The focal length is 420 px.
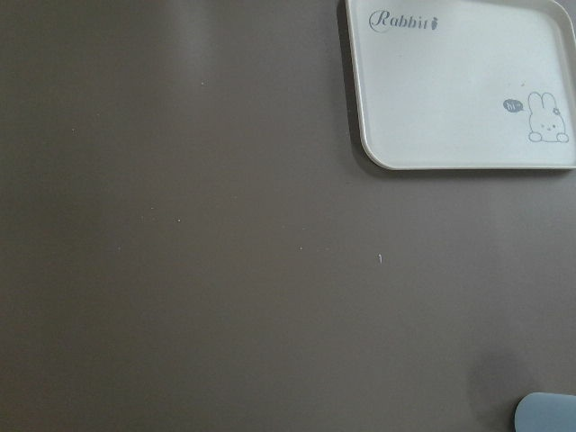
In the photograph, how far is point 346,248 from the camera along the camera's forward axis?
1.307 feet

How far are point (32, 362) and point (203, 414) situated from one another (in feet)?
0.448

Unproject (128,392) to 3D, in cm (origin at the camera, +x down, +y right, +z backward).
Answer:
(13.7, -12.6, -32.8)

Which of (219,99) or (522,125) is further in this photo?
(522,125)

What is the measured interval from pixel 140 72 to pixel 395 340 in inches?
13.41

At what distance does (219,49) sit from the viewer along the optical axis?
401mm

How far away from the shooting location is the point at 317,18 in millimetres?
436

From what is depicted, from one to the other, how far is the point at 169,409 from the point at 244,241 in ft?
0.488

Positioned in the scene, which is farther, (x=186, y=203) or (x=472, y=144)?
(x=472, y=144)

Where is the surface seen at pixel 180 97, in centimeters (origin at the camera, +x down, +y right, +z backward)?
(-11.0, -9.9, -38.3)

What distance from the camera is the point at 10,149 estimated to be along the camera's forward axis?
1.107 ft

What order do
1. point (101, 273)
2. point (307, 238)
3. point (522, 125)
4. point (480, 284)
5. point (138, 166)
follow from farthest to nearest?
point (522, 125), point (480, 284), point (307, 238), point (138, 166), point (101, 273)

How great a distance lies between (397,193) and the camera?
0.424 m

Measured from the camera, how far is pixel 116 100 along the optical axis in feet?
1.204

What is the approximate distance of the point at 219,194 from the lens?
37.5 cm

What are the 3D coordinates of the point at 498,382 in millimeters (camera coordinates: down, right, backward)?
(163, 209, -416)

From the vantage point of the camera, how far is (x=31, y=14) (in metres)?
0.361

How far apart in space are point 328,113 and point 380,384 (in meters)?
0.263

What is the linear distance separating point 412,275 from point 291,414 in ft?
0.565

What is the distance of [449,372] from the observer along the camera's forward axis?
40.4cm

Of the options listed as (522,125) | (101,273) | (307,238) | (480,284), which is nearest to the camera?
(101,273)

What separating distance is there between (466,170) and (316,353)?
252 millimetres

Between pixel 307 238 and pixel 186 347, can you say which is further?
pixel 307 238
